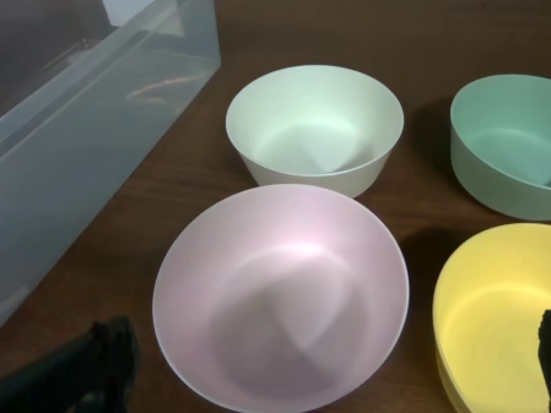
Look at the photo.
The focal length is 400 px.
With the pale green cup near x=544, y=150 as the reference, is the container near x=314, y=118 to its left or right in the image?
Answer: Left.
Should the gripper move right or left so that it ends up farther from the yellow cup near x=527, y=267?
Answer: Left.
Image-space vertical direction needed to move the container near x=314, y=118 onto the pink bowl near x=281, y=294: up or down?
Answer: Down.
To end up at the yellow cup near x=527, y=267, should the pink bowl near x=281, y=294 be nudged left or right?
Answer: Right.
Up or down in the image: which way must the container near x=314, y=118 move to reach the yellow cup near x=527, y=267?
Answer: Down.
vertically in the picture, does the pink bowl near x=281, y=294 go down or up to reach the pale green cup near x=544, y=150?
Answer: Up.
